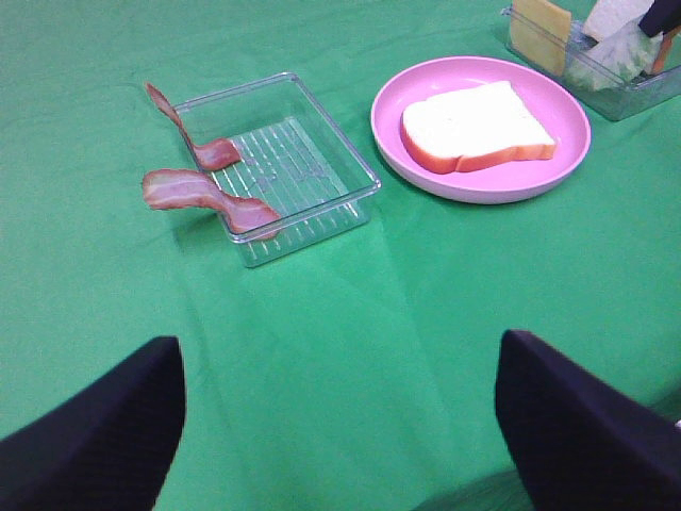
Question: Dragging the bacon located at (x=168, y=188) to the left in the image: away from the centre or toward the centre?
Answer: Away from the centre

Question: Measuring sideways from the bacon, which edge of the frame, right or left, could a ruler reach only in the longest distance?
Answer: Right

